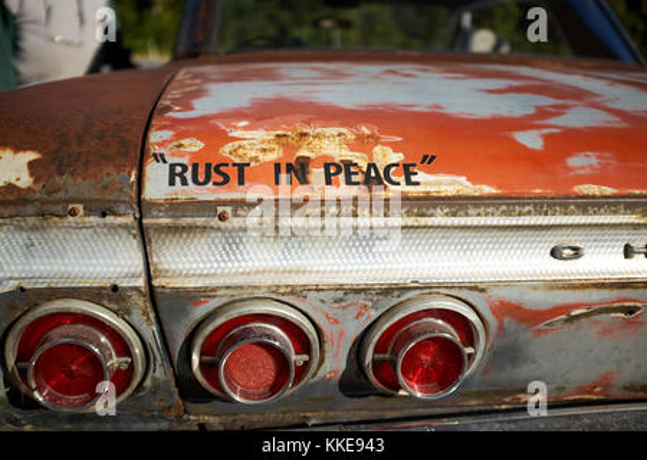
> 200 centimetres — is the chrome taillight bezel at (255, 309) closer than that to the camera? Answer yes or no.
yes
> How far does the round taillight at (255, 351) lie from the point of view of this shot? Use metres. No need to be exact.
0.93 metres
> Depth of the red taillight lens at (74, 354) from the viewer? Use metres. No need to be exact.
0.92 metres
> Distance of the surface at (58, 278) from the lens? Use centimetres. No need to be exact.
92 centimetres
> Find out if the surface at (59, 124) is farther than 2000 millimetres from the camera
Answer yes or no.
no
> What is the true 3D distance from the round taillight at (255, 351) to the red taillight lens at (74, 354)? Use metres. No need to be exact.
0.19 metres
